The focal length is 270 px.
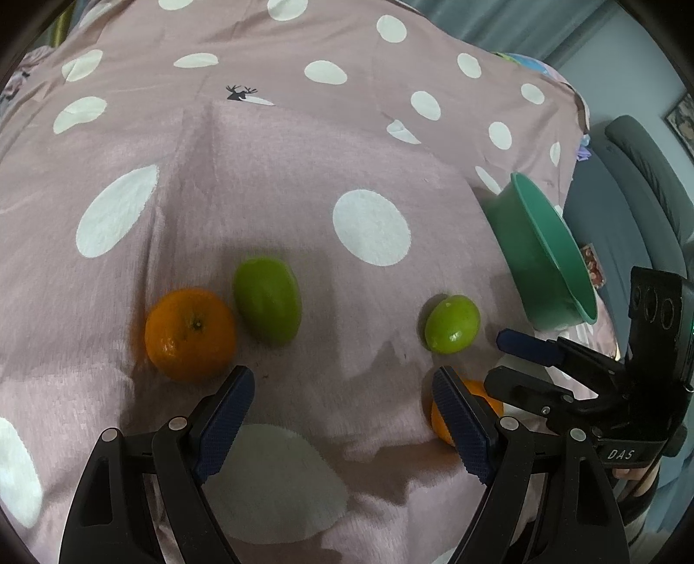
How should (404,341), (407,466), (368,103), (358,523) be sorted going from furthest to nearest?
(368,103) > (404,341) > (407,466) > (358,523)

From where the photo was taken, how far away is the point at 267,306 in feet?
0.394

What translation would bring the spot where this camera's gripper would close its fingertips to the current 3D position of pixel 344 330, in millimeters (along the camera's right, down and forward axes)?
(0, -14, 32)

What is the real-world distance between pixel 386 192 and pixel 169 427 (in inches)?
9.14

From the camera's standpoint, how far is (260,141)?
181mm

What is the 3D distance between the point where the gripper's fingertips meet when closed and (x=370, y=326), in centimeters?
4.7

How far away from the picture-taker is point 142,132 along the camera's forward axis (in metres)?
0.138

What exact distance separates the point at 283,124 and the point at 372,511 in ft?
0.878

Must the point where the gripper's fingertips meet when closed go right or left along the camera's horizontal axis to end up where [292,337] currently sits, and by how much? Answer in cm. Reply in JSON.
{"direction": "left", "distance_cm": 2.6}

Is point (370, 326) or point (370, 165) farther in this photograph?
point (370, 165)

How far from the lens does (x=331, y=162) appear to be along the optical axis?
0.687ft

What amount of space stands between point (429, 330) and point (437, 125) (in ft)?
1.404

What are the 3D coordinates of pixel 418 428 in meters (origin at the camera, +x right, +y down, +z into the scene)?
(0.047, 0.084, 0.151)

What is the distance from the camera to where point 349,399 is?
145mm

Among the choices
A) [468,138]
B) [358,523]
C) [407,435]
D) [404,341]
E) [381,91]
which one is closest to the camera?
[358,523]

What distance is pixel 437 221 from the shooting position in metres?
0.235

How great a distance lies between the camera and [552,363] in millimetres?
157

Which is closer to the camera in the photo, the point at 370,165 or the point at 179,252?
the point at 179,252

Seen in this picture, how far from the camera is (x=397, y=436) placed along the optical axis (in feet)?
0.475

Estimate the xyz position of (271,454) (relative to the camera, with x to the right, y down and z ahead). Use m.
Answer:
(-0.036, 0.079, 0.113)

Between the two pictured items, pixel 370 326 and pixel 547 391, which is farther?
pixel 370 326

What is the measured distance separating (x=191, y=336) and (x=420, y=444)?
0.142 meters

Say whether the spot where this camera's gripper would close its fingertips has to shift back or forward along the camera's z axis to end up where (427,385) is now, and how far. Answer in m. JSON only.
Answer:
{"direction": "forward", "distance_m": 0.039}

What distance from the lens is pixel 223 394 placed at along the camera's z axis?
0.088 meters

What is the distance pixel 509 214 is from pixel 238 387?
274 mm

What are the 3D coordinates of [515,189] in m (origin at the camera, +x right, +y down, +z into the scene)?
(0.174, -0.109, 0.216)

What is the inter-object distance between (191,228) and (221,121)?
0.342 ft
